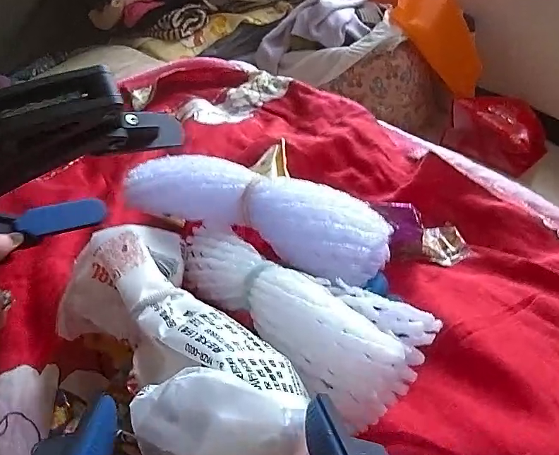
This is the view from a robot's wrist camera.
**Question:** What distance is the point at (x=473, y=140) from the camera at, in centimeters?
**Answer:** 129.4 centimeters.

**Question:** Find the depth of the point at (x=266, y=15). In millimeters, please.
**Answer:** 1556 millimeters.

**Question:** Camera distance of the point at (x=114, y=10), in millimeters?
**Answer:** 1456 millimeters.

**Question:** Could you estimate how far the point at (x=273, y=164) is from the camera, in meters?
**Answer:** 0.314 meters.

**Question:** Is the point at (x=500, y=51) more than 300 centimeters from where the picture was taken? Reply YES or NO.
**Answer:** NO.

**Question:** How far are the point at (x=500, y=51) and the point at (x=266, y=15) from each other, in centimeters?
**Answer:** 87.9 centimeters.

